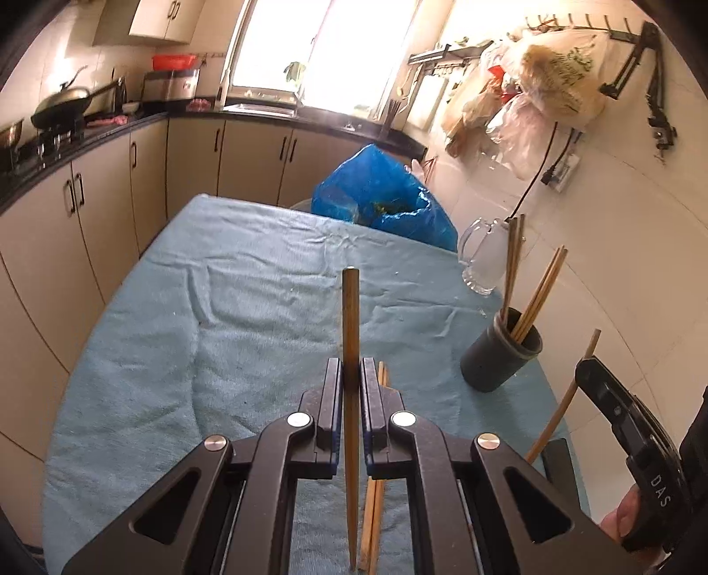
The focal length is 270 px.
Prompt: Which object lies further away from the lens, the point at (x=368, y=161) or the point at (x=137, y=367)?
Response: the point at (x=368, y=161)

Prompt: The point at (x=309, y=373) and the point at (x=174, y=462): which of them is farther from the lens?
Response: the point at (x=309, y=373)

Prompt: How far is the point at (x=148, y=437) from where the picture was taken?
Response: ~16.9 centimeters

